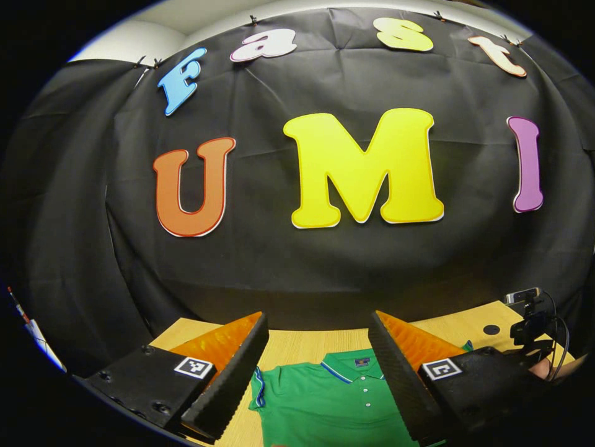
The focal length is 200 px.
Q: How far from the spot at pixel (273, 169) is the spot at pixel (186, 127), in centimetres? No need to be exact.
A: About 31 centimetres apart.
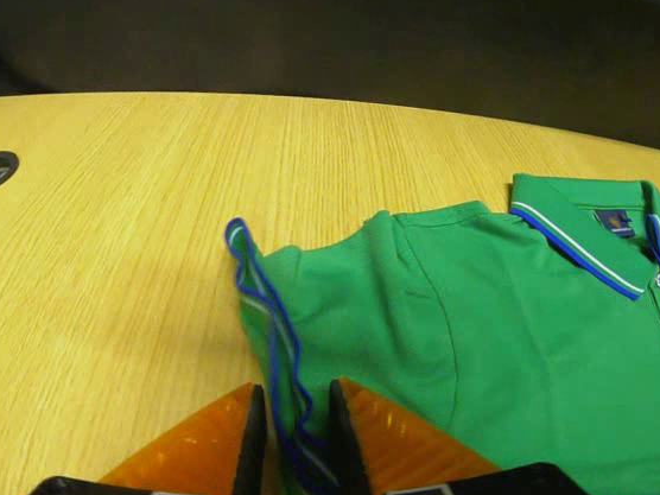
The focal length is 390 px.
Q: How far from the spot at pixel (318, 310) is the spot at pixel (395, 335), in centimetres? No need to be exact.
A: About 3 centimetres apart.
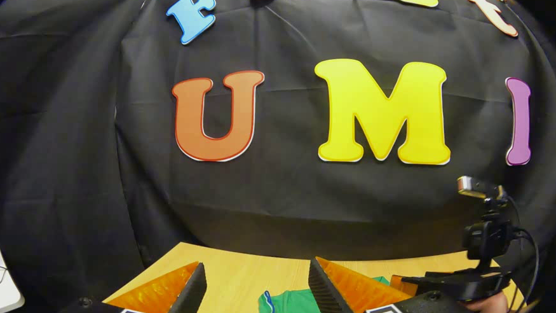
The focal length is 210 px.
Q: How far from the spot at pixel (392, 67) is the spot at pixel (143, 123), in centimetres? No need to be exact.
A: About 70 centimetres apart.
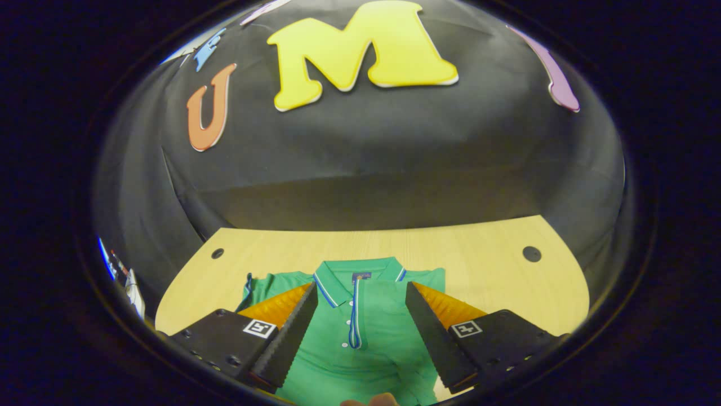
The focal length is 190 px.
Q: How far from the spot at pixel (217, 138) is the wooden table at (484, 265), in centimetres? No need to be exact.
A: About 70 centimetres apart.
